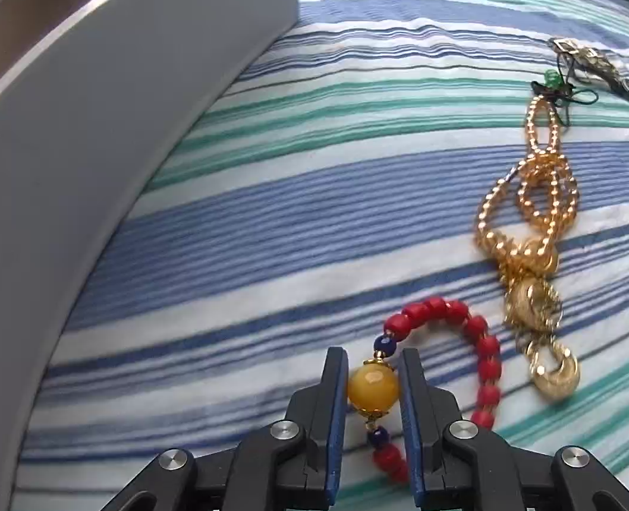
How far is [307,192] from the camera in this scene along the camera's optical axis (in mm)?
163

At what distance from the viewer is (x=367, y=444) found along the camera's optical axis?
0.377ft

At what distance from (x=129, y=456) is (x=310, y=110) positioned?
0.184m

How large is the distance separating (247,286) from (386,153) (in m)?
0.092

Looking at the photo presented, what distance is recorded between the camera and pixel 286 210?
0.519 ft

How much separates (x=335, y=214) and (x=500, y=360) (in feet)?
0.300

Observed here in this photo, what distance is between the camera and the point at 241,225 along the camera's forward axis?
15.6 cm

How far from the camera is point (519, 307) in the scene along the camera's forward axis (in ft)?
0.417

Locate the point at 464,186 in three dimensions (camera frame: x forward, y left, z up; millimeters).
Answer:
(163, -71, 34)

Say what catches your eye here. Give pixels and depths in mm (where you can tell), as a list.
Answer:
- red bead bracelet (468,331)
- gold bead necklace (536,206)
- long grey box wall (93,123): 120 mm

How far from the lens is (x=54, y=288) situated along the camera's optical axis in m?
0.127

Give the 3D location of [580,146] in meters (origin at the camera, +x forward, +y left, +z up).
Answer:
(0.177, -0.162, 0.071)

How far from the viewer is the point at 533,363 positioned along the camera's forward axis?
12.2 centimetres

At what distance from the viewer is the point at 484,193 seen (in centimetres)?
16.1

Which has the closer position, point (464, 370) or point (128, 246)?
point (464, 370)

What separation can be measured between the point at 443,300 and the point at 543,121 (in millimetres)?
148

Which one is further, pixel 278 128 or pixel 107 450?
pixel 278 128

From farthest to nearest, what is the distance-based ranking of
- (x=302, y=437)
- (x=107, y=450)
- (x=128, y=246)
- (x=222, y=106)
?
(x=222, y=106) > (x=128, y=246) > (x=107, y=450) > (x=302, y=437)
